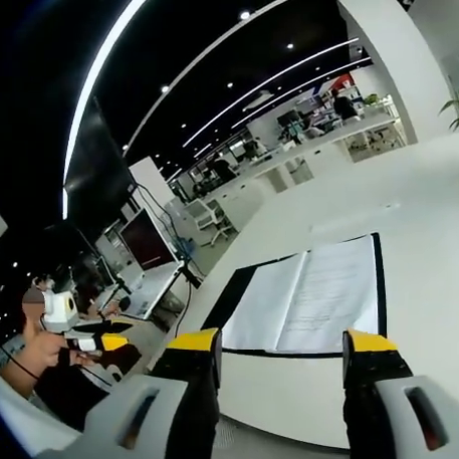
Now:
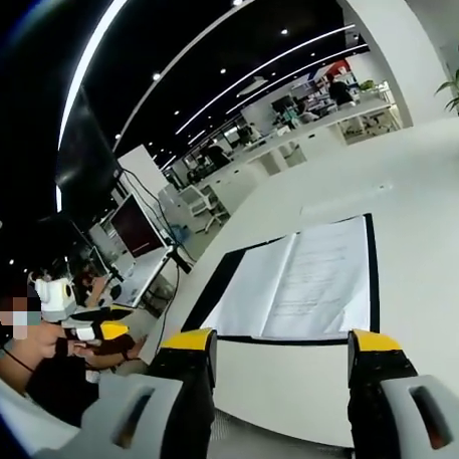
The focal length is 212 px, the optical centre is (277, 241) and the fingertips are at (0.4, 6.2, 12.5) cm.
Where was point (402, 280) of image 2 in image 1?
[408, 296]
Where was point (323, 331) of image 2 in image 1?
[335, 345]
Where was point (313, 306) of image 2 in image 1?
[326, 322]
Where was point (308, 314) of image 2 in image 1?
[321, 329]
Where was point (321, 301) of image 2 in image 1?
[333, 317]
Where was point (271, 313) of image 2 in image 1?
[284, 328]
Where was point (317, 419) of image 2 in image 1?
[330, 426]
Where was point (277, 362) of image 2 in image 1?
[290, 374]
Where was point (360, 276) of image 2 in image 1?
[369, 293]
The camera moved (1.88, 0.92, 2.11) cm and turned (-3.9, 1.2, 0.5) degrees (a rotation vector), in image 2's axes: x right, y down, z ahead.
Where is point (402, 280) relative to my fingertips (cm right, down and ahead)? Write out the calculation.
Same point in image 1: (408, 296)
Lens distortion: too large to triangulate
Depth ≈ 29.6 cm
Right of the camera ≈ 20.0 cm
Down from the camera ≈ 6.3 cm
Offset = (right, down, depth) - fingertips = (20.0, 6.3, 29.6) - (0.4, 6.2, 12.5) = (19.6, 0.1, 17.1) cm
Between the fingers? no
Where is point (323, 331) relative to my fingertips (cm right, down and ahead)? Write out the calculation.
Same point in image 1: (335, 345)
Lens distortion: too large to triangulate
Depth ≈ 29.5 cm
Right of the camera ≈ 6.9 cm
Down from the camera ≈ 13.7 cm
Offset = (right, down, depth) - fingertips = (6.9, 13.7, 29.5) - (0.4, 6.2, 12.5) = (6.5, 7.5, 17.0) cm
Between the fingers? no
